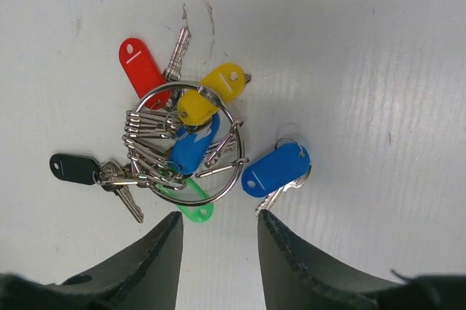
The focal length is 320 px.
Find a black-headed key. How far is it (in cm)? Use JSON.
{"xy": [74, 168], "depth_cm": 24.5}
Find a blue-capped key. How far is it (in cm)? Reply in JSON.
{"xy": [274, 170], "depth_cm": 19.9}
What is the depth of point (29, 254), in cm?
29.4
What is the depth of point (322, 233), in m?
0.208
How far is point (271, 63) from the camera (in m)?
0.186
